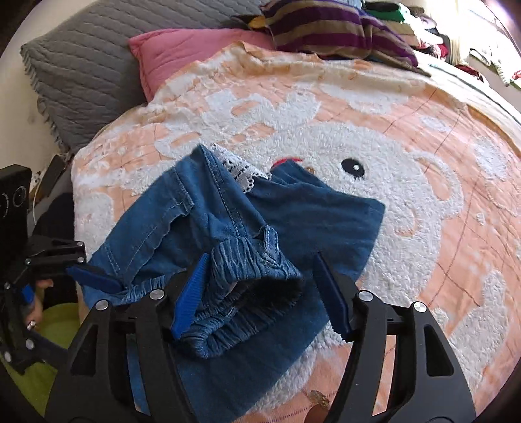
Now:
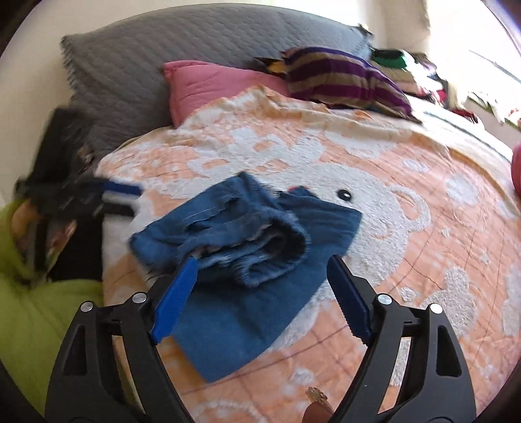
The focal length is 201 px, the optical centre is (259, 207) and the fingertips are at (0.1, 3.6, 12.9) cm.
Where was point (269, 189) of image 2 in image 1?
[241, 173]
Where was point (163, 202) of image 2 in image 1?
[124, 200]
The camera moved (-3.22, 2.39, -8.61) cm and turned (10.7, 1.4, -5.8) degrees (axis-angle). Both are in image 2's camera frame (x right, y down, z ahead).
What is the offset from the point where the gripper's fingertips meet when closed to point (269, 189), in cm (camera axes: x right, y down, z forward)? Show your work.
Match in image 1: (241, 173)
Lens distortion: small
Without the rotation = (241, 173) rotated by (-10.7, -1.4, 5.8) degrees = (238, 209)
Parallax in x = 238 − 269 = -31 px
Pixels from centre = 238 − 259 = -21 px
Depth = (focal length × move right − pixels from centre × move ahead) / parallax = (201 × (-3.22) − (-21) × (-8.61)) / (-31) = (-647.22 − 180.81) / (-31) = -828.03 / (-31) = 26.7 cm
Right of the camera = (x − centre x) × depth / focal length = (269 − 259) × 26.7 / 201 = 1.3 cm
Down from the camera = (y − centre y) × depth / focal length = (189 − 207) × 26.7 / 201 = -2.4 cm
Offset = (right, down, depth) − fingertips = (1.3, -2.4, 26.7) − (0.1, 3.6, 12.9) = (1.2, -6.0, 13.8) cm
Between the fingers? no
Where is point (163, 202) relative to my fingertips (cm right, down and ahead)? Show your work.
Match in image 1: (124, 200)
Lens distortion: too large to triangulate
Estimated depth ≈ 32.0 cm
Right of the camera ≈ -16.6 cm
Down from the camera ≈ -0.9 cm
Offset = (right, down, depth) − fingertips = (-16.6, -0.9, 32.0) − (0.1, 3.6, 12.9) = (-16.7, -4.5, 19.1) cm
Between the fingers? no
